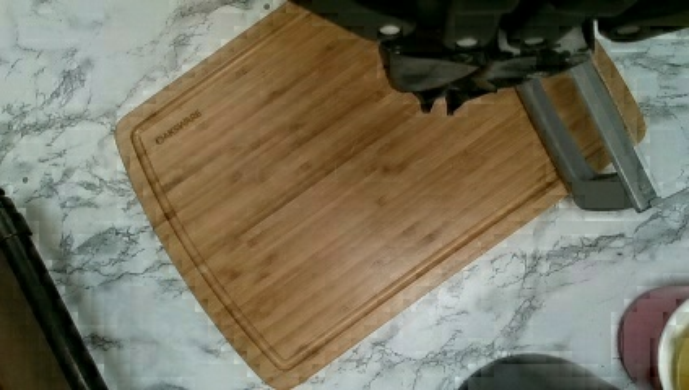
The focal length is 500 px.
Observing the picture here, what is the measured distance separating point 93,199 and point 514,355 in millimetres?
406

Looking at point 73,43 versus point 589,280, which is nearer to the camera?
point 589,280

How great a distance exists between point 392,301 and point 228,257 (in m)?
0.152

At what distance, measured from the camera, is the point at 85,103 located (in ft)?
1.575

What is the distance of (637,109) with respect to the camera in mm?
438

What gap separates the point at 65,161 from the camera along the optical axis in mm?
475

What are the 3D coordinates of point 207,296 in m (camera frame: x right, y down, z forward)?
(-0.130, 0.096, 0.450)

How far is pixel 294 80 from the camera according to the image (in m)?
0.467

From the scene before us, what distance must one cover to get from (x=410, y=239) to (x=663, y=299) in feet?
0.668

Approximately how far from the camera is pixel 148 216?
0.462 m

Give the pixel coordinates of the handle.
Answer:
(585, 122)

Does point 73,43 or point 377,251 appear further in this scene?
point 73,43

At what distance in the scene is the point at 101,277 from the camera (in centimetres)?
46.0

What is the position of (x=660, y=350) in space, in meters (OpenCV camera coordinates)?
(0.215, 0.112, 0.350)

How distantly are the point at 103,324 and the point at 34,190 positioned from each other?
0.143 m

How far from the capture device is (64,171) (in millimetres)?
474

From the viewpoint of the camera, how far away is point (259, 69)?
1.544 feet
